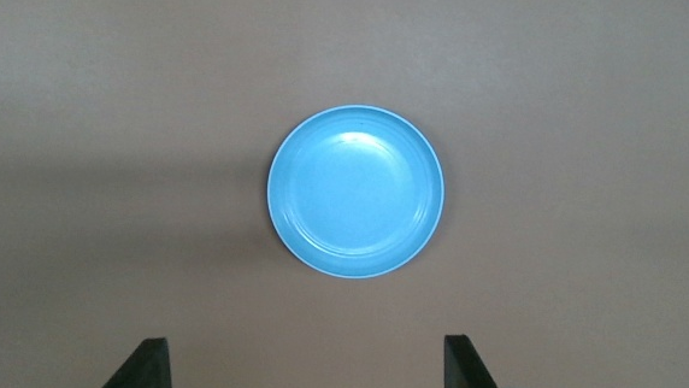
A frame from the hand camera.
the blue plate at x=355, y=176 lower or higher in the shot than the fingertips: higher
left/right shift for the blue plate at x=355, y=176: right: 34 millimeters
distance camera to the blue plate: 536 millimeters
